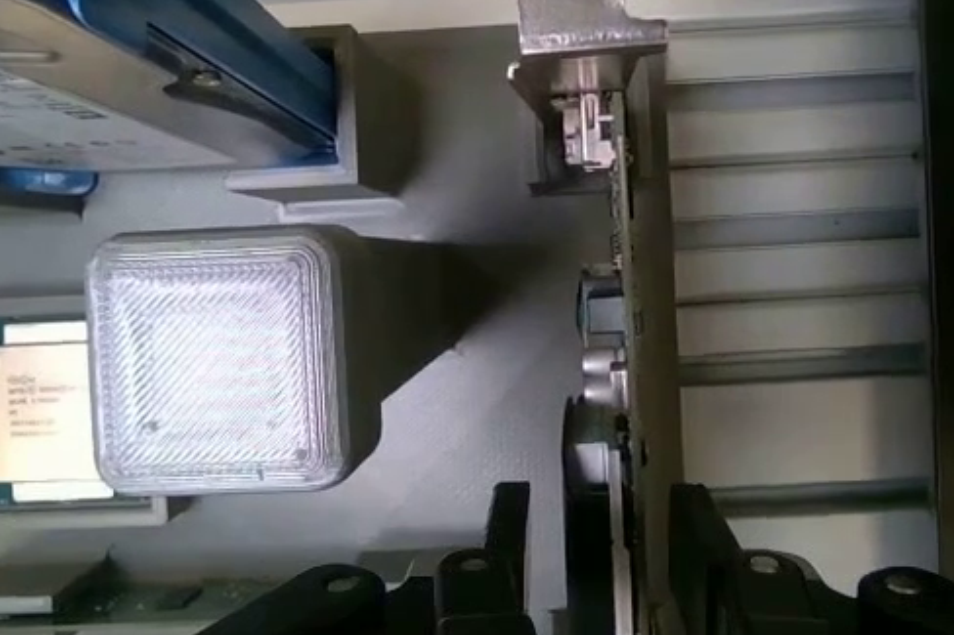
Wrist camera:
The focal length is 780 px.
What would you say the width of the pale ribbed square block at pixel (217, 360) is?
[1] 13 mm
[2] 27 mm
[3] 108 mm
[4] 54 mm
2

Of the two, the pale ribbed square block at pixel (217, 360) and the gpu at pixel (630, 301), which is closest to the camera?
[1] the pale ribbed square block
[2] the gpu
1

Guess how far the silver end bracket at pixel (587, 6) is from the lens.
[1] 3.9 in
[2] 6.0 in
1

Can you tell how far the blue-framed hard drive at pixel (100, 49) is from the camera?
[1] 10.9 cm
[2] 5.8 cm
1

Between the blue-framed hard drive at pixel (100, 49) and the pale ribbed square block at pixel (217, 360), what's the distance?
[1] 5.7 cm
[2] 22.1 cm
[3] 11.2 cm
1

